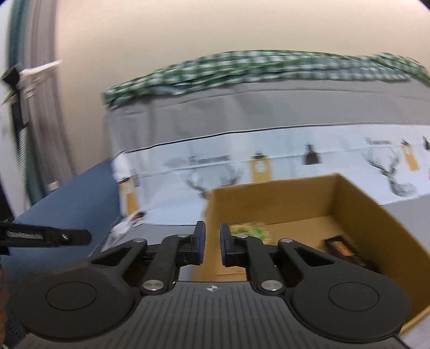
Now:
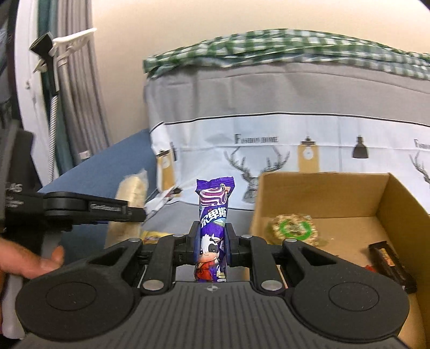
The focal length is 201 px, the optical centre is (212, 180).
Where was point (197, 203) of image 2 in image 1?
[160, 223]
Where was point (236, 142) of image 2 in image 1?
[192, 164]
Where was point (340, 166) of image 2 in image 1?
[291, 174]
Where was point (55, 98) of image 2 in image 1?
[24, 130]
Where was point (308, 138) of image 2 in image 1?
[259, 153]
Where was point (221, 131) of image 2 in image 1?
[177, 155]
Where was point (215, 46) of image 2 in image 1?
[168, 74]
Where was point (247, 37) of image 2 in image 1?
[198, 63]
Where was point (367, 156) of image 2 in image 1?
[317, 161]
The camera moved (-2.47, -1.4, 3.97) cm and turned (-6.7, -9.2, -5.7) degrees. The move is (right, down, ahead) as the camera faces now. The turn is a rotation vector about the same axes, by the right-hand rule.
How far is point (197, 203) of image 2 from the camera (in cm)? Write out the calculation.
Match in image 1: (160, 223)
Lens distortion: small
Without the rotation = (160, 223) rotated by (6.7, 9.2, 5.7) degrees = (191, 194)
Shift in y = 194 - 203 = -9 px, too small to triangulate
Depth by eye: about 52.8 cm
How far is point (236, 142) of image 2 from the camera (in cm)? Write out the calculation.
Match in image 1: (192, 164)
Lens distortion: small
Without the rotation = (192, 164) rotated by (6.7, 9.2, 5.7) degrees = (227, 140)
Shift in x = 227 - 236 = -9 px, too small to triangulate
Depth by eye: about 59.5 cm
